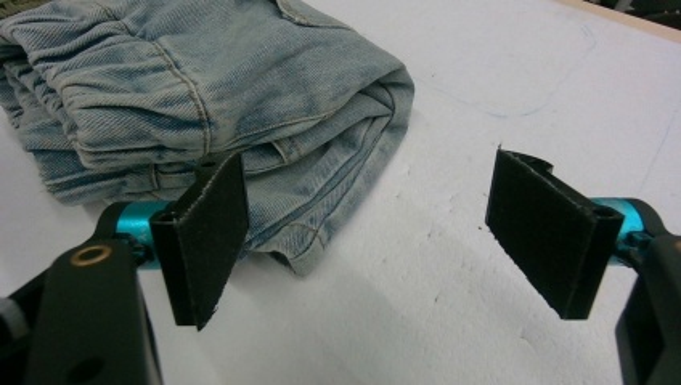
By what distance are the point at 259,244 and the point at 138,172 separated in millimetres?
68

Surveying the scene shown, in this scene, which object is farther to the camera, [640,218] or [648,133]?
[648,133]

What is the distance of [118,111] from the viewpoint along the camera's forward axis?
128 millimetres

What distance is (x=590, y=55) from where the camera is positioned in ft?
0.924

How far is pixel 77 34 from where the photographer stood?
0.158m

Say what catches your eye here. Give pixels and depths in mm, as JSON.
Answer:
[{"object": "jeans", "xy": [199, 89], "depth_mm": 139}]

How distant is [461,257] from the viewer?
16.9cm

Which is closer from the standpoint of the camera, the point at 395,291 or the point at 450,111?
the point at 395,291

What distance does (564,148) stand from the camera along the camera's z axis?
215 mm

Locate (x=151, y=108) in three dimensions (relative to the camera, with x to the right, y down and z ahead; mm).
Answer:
(-71, -31, 130)

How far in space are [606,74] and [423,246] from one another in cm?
22.3

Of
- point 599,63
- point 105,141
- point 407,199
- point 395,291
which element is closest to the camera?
point 105,141

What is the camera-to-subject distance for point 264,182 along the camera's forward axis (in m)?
0.183

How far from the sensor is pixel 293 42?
0.164 m

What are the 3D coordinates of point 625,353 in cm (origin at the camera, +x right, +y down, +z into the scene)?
(5.6, 3.2, 6.8)

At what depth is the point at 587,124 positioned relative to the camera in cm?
23.0

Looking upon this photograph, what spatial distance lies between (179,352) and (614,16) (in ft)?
1.435

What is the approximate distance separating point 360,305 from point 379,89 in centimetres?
12.0
